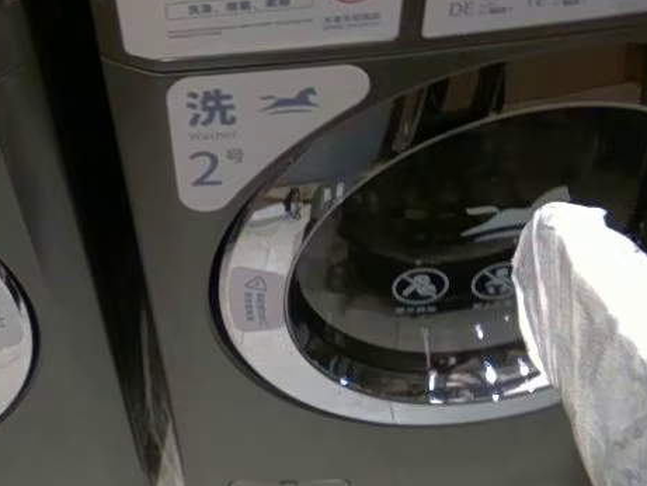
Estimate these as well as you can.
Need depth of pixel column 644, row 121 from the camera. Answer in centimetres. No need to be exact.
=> Maybe 82 centimetres.
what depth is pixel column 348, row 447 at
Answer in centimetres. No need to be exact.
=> It's about 119 centimetres away.
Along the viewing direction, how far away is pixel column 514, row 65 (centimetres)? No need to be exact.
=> It's 74 centimetres away.
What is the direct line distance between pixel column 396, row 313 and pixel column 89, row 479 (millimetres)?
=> The distance is about 519 millimetres.
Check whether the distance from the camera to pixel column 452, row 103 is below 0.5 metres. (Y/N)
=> N
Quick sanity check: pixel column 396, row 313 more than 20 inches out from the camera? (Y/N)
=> Y
